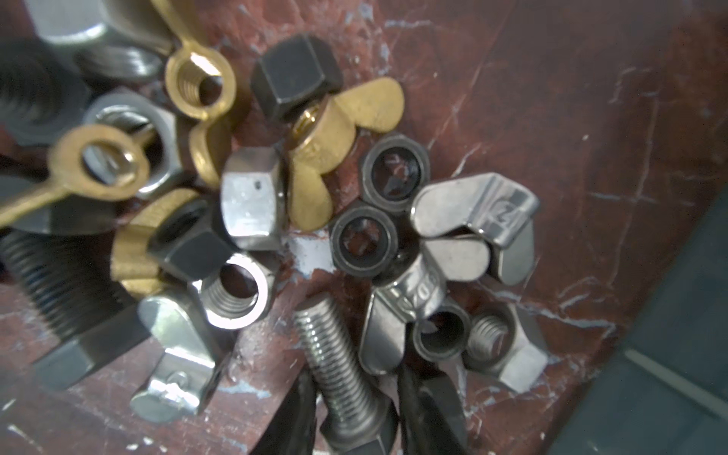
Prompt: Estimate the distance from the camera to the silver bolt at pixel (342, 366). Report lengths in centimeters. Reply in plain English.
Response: The estimated depth of the silver bolt at pixel (342, 366) from the camera is 8.0cm.

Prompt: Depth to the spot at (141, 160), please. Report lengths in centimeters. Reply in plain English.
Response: The spot at (141, 160) lies at roughly 6.1cm from the camera.

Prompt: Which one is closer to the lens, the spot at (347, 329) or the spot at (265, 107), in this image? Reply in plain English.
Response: In this photo, of the spot at (347, 329) and the spot at (265, 107), the one closer to the camera is the spot at (265, 107).

